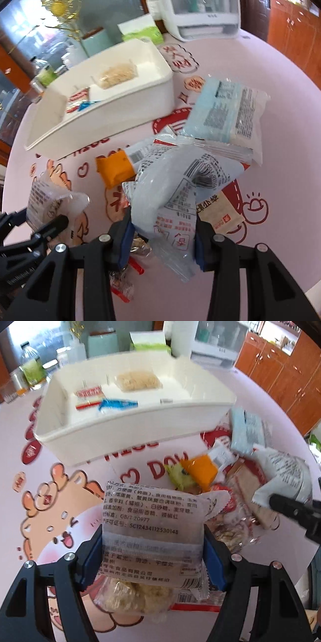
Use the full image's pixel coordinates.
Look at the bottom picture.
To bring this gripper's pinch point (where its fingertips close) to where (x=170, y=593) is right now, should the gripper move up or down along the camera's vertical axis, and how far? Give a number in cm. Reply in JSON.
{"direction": "down", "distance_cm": 9.4}

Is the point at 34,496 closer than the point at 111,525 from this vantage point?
No

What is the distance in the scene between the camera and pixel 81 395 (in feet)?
0.88

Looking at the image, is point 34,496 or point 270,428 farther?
point 270,428

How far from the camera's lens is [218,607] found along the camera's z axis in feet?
0.49

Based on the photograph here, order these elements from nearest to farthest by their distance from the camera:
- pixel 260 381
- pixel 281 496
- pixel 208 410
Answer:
pixel 281 496 → pixel 208 410 → pixel 260 381

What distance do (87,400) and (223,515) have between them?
342mm

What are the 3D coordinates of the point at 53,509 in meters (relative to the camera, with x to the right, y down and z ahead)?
(-0.158, 0.040, 0.183)

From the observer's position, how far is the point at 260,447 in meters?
0.17

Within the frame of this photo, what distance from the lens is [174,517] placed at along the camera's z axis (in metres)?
0.10

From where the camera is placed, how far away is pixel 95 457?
0.22 m

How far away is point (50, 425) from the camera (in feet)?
0.58

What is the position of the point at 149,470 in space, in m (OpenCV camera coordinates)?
(-0.017, -0.016, 0.230)

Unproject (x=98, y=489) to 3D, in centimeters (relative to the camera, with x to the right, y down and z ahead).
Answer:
(-8.8, 1.1, 20.7)

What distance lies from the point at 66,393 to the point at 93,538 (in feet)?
1.22

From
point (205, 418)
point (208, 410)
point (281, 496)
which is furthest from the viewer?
point (205, 418)

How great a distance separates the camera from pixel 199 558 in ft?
0.30

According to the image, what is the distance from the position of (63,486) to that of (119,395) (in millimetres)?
236

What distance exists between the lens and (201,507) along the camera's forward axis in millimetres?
103

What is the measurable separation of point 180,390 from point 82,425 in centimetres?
29.0

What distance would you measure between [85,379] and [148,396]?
166 mm

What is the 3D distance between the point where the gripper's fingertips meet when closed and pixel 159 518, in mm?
37

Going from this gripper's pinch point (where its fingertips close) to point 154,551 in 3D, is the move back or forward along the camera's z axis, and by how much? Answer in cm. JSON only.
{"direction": "back", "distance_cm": 3.9}

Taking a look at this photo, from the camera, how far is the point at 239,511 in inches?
8.66

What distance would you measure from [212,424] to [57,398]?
315 mm

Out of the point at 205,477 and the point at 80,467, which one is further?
the point at 80,467

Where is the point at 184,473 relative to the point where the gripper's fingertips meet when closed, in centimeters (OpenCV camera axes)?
(4.2, -5.3, 8.7)
